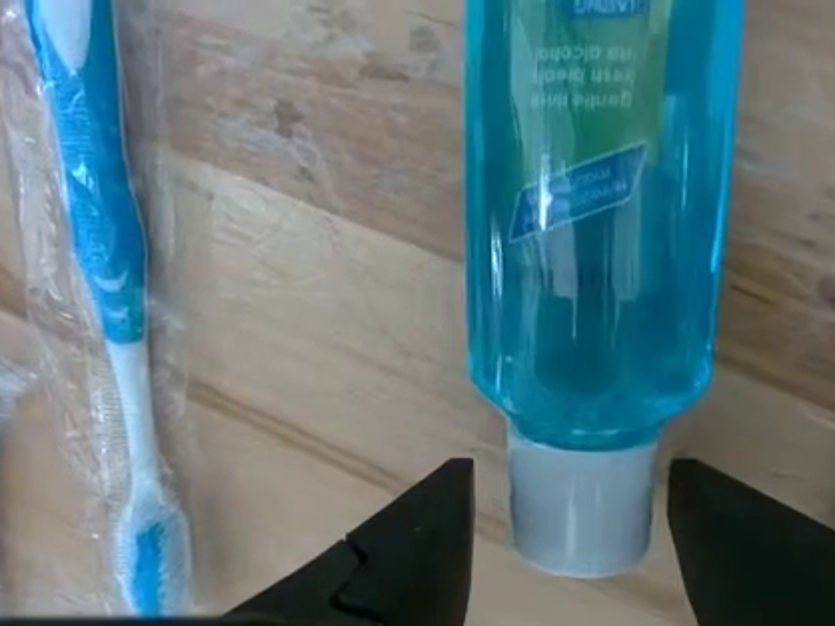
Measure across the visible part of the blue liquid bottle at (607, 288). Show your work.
Actual size ≈ 3.2 cm
Edges: (468, 288), (720, 288)
Size in pixels = 720 - 468 = 252 px
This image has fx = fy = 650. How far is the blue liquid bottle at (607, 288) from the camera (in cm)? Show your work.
Distance = focal length × actual size / size in pixels = 650 × 3.2 / 252 = 8.3 cm
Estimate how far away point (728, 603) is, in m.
0.08
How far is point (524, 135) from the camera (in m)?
0.07
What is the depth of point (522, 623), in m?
0.12
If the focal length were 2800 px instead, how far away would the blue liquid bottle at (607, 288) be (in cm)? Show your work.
Distance = focal length × actual size / size in pixels = 2800 × 3.2 / 252 = 35.6 cm
